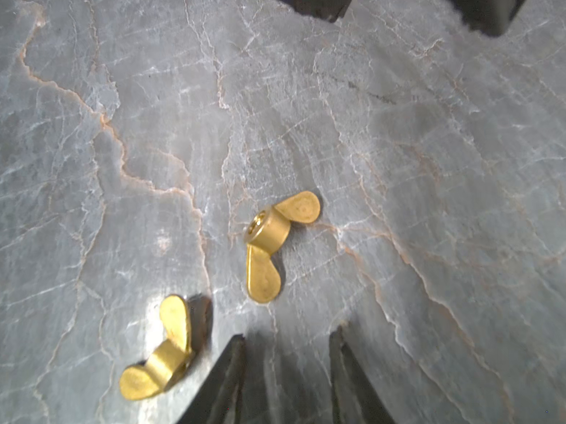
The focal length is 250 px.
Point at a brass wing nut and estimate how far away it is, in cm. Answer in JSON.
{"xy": [270, 226], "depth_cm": 9.5}
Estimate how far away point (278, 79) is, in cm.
13.7
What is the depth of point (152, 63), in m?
0.144
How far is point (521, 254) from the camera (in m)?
0.105
